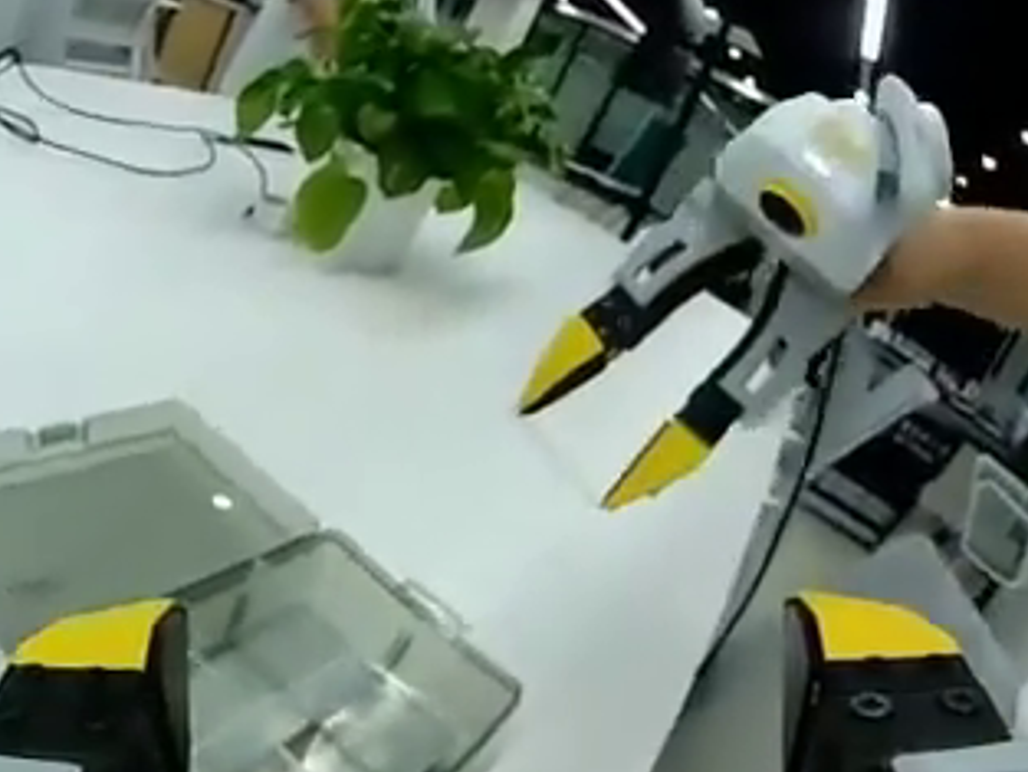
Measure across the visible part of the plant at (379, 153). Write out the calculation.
Physical span: about 27.1 cm
Endpoints: (299, 237), (485, 46)
Span in pixels = sqrt((485 - 299)^2 + (237 - 46)^2) = 267 px
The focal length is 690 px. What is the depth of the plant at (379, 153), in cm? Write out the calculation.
Depth = focal length * physical span / span in pixels = 690 * 27.1 / 267 = 70.0 cm
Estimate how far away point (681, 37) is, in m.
2.072
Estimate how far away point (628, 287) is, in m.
0.294
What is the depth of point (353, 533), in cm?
37.1
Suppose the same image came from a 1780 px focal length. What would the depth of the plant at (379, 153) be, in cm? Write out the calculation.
Depth = focal length * physical span / span in pixels = 1780 * 27.1 / 267 = 180.7 cm
